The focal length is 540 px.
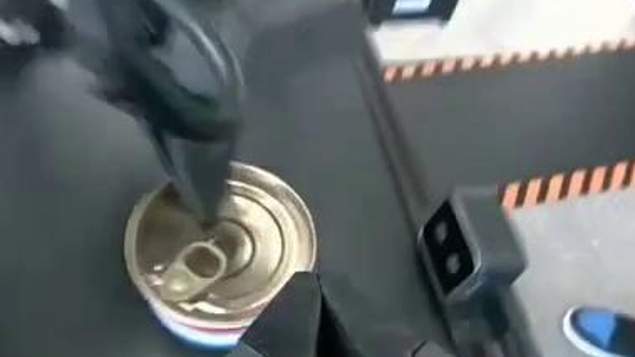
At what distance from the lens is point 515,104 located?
5.223 feet

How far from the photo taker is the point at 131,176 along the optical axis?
322 millimetres

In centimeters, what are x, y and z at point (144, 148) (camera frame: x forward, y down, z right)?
(33.6, -1.9, -10.9)

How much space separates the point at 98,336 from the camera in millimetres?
265

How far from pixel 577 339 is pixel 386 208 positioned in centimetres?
105.1

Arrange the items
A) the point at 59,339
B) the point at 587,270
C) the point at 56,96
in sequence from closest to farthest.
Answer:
1. the point at 59,339
2. the point at 56,96
3. the point at 587,270

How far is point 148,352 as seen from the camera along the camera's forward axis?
0.27m

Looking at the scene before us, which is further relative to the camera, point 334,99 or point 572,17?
point 572,17

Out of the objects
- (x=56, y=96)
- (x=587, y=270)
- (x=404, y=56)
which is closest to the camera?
(x=56, y=96)

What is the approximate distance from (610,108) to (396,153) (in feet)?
4.95

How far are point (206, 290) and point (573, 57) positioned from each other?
5.806 feet

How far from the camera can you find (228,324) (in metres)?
0.24

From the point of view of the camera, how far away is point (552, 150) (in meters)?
1.51

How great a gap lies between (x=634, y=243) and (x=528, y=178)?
0.29 meters

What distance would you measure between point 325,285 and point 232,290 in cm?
15.5

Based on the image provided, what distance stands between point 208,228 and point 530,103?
151.0 centimetres

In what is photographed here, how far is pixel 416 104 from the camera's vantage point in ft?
5.04

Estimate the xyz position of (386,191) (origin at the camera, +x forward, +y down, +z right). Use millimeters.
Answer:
(342, 9, 42)

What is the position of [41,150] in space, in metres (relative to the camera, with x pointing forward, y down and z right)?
(0.323, -0.018, -0.171)

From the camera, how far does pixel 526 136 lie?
4.998 feet

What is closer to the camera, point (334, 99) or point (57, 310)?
point (57, 310)

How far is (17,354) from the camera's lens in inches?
10.00

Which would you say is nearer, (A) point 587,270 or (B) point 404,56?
(A) point 587,270
